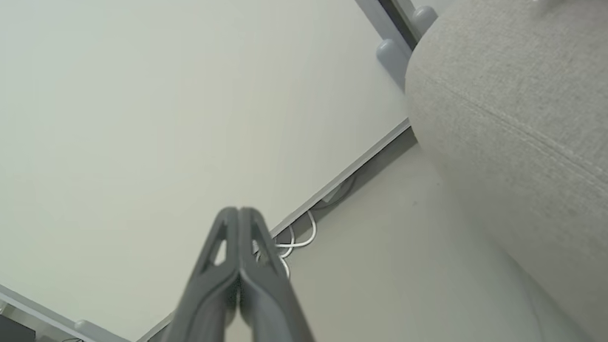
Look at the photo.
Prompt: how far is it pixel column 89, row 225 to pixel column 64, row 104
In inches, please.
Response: ~10.6 inches

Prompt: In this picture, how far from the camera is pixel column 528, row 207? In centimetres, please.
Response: ~27.0 centimetres

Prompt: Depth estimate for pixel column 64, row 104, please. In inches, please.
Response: ~23.6 inches

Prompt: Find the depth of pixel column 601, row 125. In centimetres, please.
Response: ~21.9 centimetres

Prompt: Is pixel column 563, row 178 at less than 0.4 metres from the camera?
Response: yes

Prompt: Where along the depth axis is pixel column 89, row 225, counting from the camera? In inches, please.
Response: ~28.3 inches

